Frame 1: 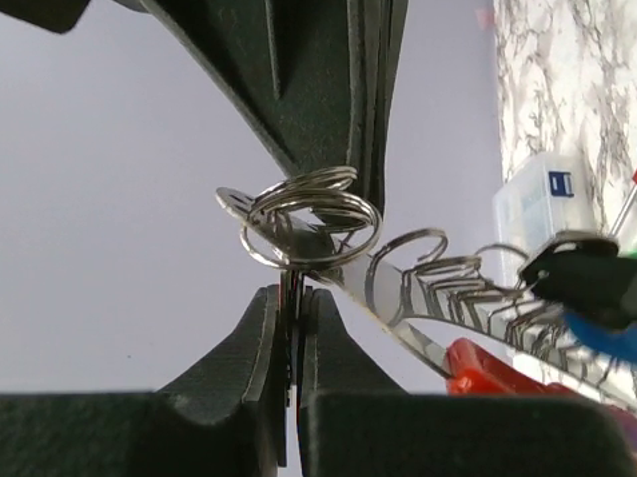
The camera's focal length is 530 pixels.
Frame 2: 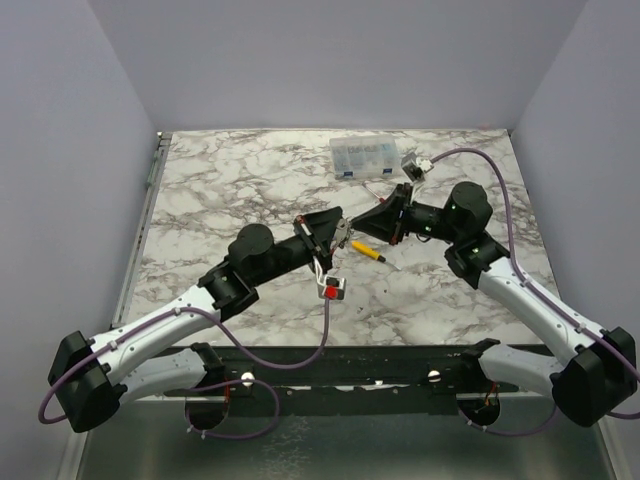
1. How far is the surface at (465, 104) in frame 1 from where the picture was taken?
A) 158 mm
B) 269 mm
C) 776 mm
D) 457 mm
C) 776 mm
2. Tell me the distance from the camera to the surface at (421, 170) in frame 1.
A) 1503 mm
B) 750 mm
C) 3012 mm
B) 750 mm
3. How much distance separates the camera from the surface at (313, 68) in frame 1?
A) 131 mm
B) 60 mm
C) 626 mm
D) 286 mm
A) 131 mm
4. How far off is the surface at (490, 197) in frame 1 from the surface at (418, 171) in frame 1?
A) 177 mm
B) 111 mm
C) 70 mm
B) 111 mm
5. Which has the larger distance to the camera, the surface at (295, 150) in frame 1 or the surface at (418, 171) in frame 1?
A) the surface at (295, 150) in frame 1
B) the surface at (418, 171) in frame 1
B) the surface at (418, 171) in frame 1
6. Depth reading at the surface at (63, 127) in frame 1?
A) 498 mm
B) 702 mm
B) 702 mm
